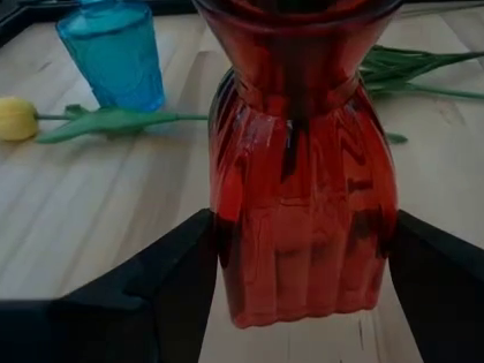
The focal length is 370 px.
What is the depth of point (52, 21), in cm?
50.0
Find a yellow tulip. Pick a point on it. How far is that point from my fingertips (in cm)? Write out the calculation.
Where the fingertips would meet: pixel (308, 229), depth ≈ 11.0 cm
Yellow tulip: pixel (6, 118), depth ≈ 28.3 cm
Ahead = object depth - fingertip depth = 28.3 - 11.0 = 17.3 cm
Right of the fingertips ≈ -21.5 cm
Down from the fingertips ≈ -5.5 cm
Distance = √(ahead² + right² + down²) = √(17.3² + (-21.5)² + (-5.5)²) = 28.1 cm
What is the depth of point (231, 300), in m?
0.115
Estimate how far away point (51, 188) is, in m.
0.254
